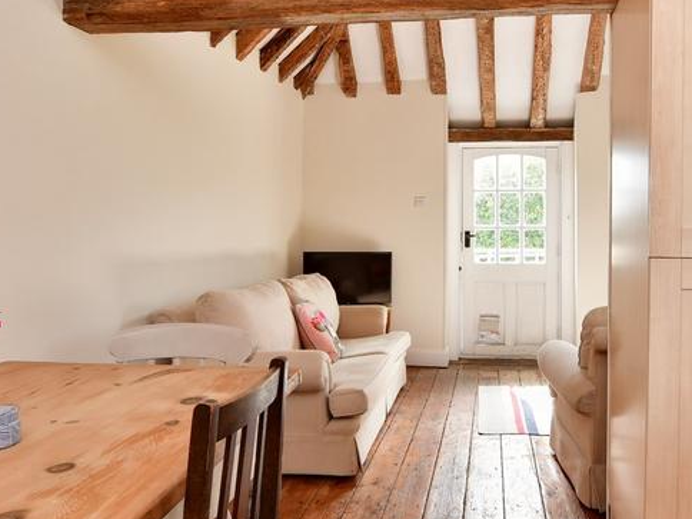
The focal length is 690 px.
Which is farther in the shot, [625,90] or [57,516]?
[625,90]

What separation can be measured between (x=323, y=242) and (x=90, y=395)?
15.0 feet

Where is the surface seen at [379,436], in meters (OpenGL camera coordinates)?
(0.21, -1.03, -4.10)

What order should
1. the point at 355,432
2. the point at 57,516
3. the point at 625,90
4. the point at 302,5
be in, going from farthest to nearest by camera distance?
the point at 355,432, the point at 302,5, the point at 625,90, the point at 57,516

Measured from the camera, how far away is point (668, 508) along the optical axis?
1992 mm

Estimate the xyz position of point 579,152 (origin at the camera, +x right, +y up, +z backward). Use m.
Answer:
(2.08, 0.96, -5.88)

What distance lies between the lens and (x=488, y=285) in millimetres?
6408

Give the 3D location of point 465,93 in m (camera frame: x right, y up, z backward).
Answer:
(1.10, 1.52, -6.11)

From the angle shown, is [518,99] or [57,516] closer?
[57,516]

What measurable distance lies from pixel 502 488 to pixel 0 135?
258 cm

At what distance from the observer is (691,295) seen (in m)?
1.95

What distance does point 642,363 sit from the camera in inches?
79.9

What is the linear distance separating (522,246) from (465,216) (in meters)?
0.61

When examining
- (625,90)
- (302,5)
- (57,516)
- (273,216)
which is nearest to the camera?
(57,516)

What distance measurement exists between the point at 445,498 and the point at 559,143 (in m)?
3.99

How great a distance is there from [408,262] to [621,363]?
3772mm

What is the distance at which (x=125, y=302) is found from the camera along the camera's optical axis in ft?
11.3

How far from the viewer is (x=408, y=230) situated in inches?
240

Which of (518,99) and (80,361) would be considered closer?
(80,361)

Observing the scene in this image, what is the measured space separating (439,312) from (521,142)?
1754 mm

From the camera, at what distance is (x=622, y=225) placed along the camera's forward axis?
7.82 feet

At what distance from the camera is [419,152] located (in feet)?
19.8

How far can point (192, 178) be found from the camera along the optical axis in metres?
4.18
